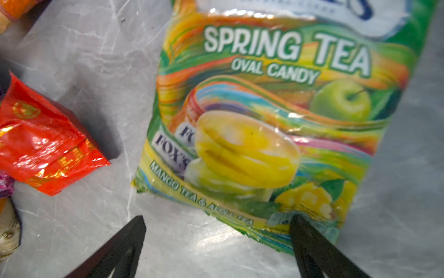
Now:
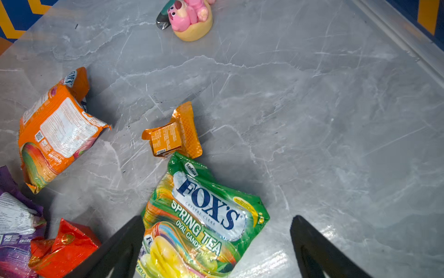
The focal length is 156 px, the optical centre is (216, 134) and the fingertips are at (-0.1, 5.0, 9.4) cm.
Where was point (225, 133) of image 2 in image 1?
out of view
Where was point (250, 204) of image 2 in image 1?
out of view
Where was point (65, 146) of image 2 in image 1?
out of view
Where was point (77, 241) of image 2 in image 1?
[45, 119]
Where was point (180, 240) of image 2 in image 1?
[259, 91]
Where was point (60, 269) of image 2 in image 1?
[23, 161]
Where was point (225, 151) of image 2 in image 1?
out of view
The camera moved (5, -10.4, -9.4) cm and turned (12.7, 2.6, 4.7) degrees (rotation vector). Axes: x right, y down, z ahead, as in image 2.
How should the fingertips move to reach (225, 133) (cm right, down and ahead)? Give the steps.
Same point in image 1: out of view, so can't triangulate
Estimated depth ~ 20.6 cm
Right of the camera = (x - centre x) * depth / focal length = (225 - 216) * 20.6 / 156 = 1.2 cm
Down from the camera = (y - centre y) * depth / focal length = (133 - 134) * 20.6 / 156 = -0.1 cm
From the fingertips = (right, down, depth) - fingertips = (1.2, -0.1, 20.6) - (-0.1, 5.0, 9.4) = (1.3, -5.1, 11.2) cm
If I closed now, would that point be between the fingertips? no
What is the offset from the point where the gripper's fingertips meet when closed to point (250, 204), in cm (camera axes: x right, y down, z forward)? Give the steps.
Same point in image 1: out of view, so can't triangulate
Estimated depth ~ 16.2 cm
Right of the camera ~ 3.5 cm
Down from the camera ~ 6.8 cm
From the fingertips = (right, down, depth) - fingertips = (3.5, 6.8, 16.2) - (-0.1, 5.0, 9.4) = (3.6, 1.8, 6.8) cm
If I closed now, would that point be between the fingertips? no
